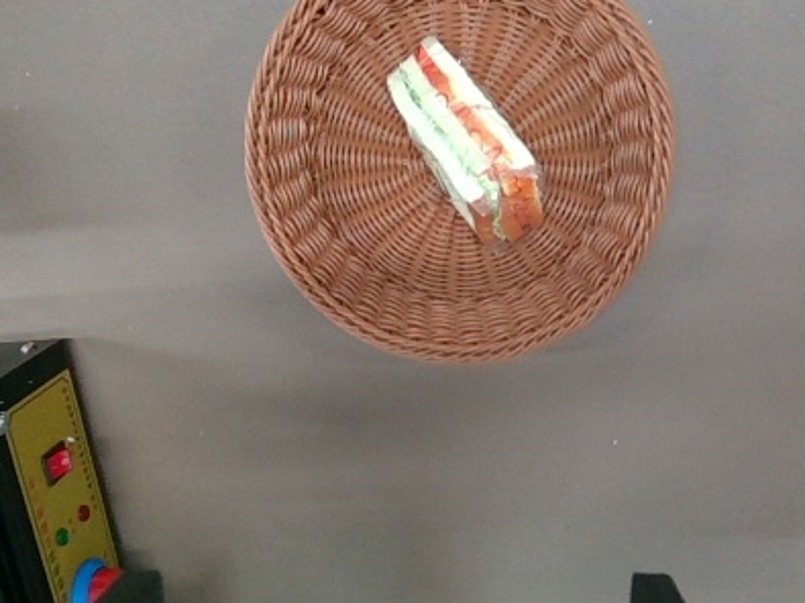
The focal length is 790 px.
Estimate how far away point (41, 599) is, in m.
0.584
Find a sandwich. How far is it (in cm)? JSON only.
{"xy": [481, 163], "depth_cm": 46.9}
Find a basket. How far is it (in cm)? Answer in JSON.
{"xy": [363, 229], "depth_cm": 59.9}
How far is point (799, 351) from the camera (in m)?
0.629
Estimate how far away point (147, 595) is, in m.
0.141
